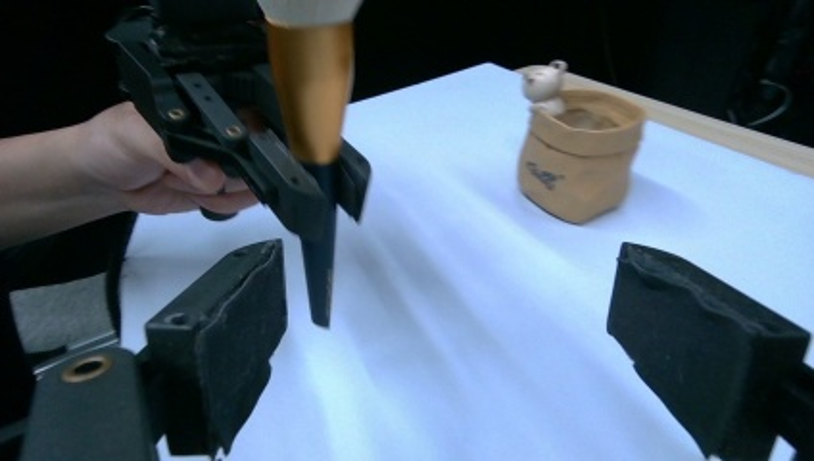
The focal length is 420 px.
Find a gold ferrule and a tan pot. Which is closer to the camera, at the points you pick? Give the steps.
Gold ferrule: pixel (310, 50), depth ≈ 14.3 cm
Tan pot: pixel (580, 146), depth ≈ 27.4 cm
Compare the depths: 14.3 < 27.4
Closer: gold ferrule
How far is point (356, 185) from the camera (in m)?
0.162
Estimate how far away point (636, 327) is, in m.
0.088
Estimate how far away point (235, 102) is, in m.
0.201
